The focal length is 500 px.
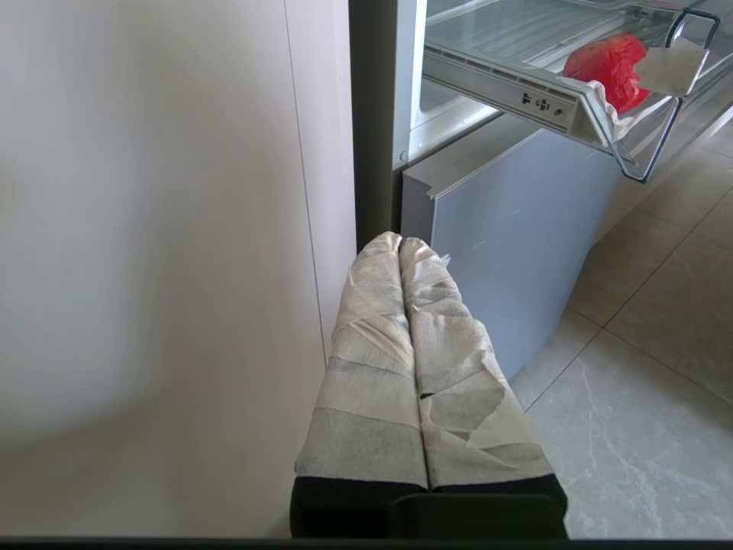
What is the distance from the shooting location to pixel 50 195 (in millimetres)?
336

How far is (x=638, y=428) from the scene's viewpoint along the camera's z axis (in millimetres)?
1212

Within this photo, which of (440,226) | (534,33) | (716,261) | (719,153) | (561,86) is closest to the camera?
(561,86)

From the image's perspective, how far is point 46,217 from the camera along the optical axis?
1.121 feet

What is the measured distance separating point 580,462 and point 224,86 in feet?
3.69

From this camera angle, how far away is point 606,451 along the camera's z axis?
3.842 ft

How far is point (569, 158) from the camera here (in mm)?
759

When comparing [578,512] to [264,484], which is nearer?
[264,484]

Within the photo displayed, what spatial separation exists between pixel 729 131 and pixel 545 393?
1594 millimetres

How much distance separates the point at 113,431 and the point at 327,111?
0.38 meters

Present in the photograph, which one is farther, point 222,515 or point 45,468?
point 222,515

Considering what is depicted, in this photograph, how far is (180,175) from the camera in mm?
399

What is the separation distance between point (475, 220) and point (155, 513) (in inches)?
21.46

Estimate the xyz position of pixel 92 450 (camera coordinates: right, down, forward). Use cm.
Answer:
(-27.1, 17.3, 48.9)

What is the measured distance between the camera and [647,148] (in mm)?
490

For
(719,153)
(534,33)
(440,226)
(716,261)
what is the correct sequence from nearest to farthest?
(440,226) < (534,33) < (716,261) < (719,153)

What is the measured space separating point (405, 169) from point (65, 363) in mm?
393

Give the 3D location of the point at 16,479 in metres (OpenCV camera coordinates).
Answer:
(-0.315, 0.183, 0.441)

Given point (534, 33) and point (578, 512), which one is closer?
point (534, 33)

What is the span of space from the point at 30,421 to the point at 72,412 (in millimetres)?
34

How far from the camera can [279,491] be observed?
2.792 ft

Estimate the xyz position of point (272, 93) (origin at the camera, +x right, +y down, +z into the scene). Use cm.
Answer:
(-8.0, -15.2, 42.0)

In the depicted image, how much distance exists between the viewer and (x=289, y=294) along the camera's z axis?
584mm
